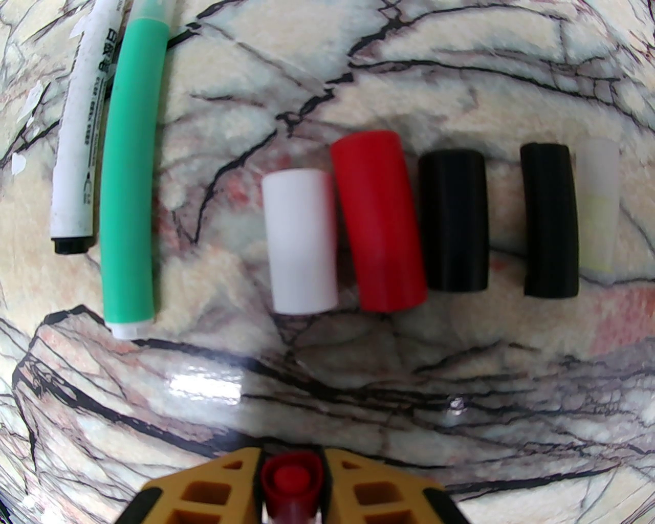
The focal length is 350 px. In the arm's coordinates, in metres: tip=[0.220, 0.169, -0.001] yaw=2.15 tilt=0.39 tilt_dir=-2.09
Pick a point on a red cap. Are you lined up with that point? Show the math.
Red cap: at (291, 478)
Spot straight below the gripper: (303, 436)
Gap right in the image ≈ 0.000 m
Gap up in the image ≈ -0.002 m
Image right, in the arm's axes = (cos(yaw), sin(yaw)) = (cos(2.15), sin(2.15)) = (-0.547, 0.837)
Image up, in the arm's axes = (-sin(yaw), cos(yaw)) = (-0.837, -0.547)
Move = gap right * image right + gap up * image up = 0.000 * (-0.547, 0.837) + (-0.002) * (-0.837, -0.547) = (0.002, 0.001) m
Goal = tip + move = (0.220, 0.169) + (0.002, 0.001) = (0.222, 0.170) m
Length of the move = sqrt(0.002^2 + 0.001^2) = 0.002 m
Lined up (within 0.02 m)? 0.002 < 0.02, so yes
